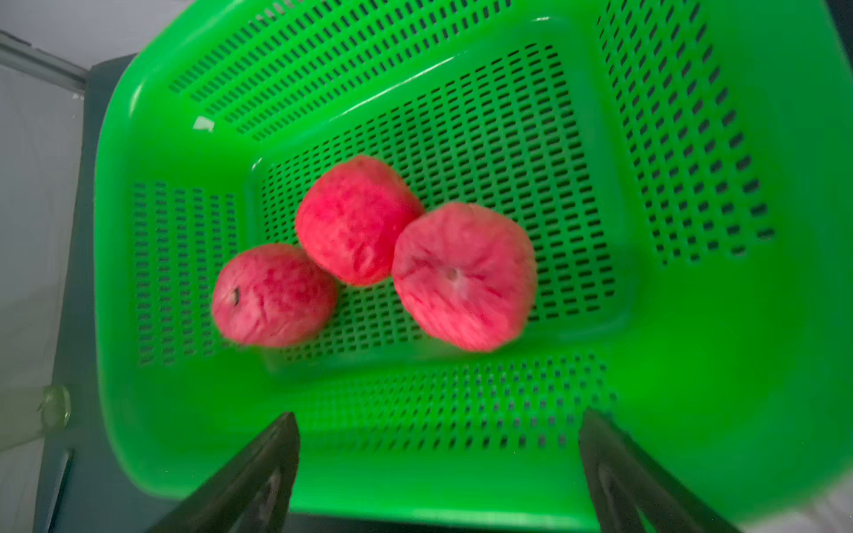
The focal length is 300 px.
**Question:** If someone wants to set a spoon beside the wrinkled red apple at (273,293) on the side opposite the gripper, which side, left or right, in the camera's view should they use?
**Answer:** left

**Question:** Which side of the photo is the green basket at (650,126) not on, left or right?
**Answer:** left

